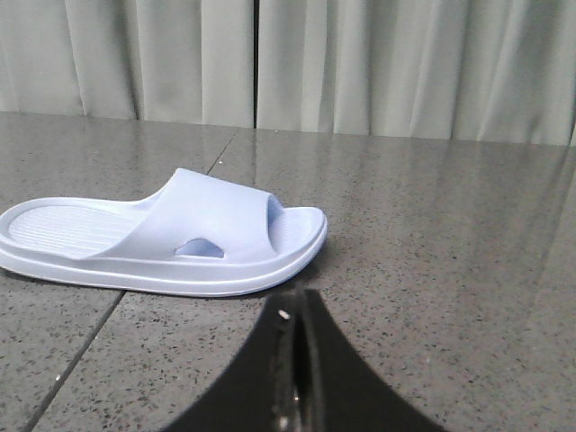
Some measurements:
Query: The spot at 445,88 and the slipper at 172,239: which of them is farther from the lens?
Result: The spot at 445,88
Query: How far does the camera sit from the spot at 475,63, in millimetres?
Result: Roughly 679 mm
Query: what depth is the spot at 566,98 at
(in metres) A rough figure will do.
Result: Roughly 0.68 m
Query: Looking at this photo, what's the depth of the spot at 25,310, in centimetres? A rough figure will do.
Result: Roughly 27 cm
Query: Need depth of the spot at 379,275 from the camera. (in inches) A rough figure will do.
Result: Roughly 13 in
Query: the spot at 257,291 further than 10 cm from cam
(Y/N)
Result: Y
